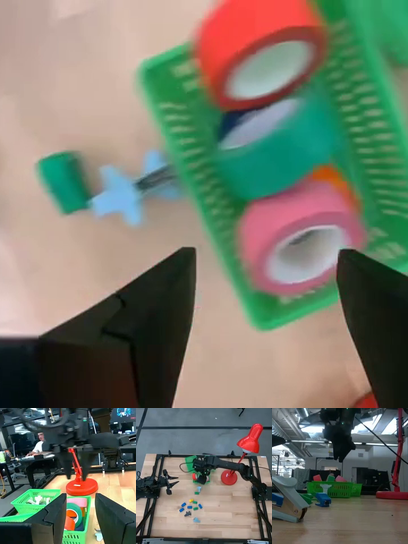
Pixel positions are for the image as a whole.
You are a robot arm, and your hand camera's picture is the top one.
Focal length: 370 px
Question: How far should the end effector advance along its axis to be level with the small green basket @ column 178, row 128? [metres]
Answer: About 0.092 m.

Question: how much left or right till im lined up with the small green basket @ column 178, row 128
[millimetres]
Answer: 40 mm to the left.

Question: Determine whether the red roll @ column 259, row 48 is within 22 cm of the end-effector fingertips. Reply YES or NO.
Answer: YES.

